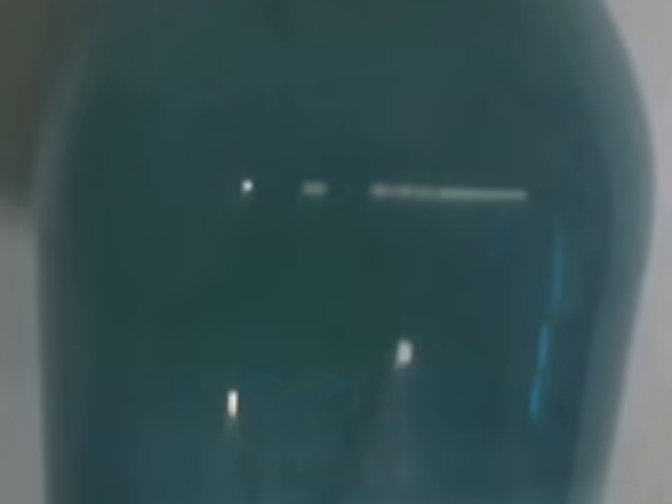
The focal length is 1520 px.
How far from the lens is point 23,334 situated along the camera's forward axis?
221 mm

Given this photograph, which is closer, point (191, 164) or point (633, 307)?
point (191, 164)

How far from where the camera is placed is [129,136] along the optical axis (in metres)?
0.13

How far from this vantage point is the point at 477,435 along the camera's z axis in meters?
0.14

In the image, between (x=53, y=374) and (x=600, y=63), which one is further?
(x=600, y=63)

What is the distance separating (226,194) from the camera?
12.6cm

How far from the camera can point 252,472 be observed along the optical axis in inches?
5.14

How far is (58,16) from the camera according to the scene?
0.21 meters

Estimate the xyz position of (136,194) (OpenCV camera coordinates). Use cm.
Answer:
(-1.7, -0.5, 12.9)

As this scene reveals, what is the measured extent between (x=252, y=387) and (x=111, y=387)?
0.045 ft

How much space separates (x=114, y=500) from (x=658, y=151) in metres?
0.11

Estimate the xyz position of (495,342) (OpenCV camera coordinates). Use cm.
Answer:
(1.4, 0.8, 13.4)

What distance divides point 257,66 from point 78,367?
0.03 m

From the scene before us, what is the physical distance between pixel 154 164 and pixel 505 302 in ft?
0.11

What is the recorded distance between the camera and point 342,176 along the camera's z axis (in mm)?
126

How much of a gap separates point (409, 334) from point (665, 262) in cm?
10.2

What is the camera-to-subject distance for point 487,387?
0.443 ft

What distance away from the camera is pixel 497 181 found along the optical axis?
13.2 cm

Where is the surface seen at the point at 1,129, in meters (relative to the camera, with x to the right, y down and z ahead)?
(-0.046, -0.017, 0.210)
